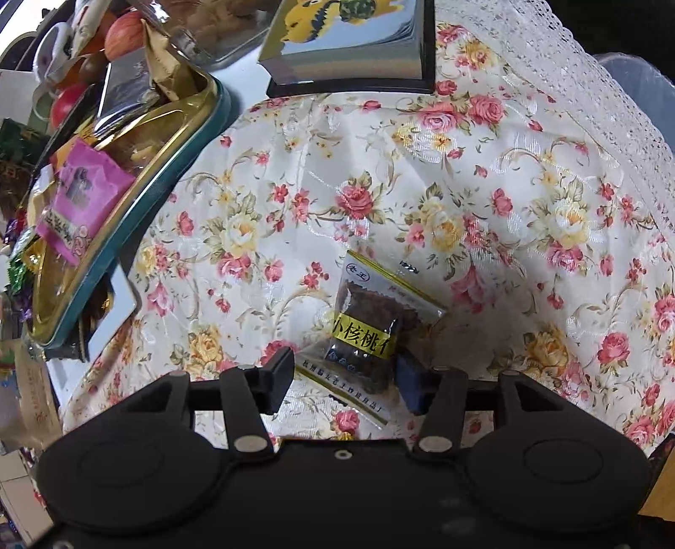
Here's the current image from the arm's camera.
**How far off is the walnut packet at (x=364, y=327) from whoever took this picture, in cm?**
13.7 centimetres from the camera.

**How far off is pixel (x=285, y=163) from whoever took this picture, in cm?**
19.3 centimetres from the camera.

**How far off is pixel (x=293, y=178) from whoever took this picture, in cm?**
18.8 centimetres from the camera.

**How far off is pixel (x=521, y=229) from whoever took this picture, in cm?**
16.1 centimetres from the camera.

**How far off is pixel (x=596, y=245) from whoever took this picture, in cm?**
14.6 centimetres from the camera.

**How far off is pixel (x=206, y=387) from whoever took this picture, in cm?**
8.6 centimetres from the camera.

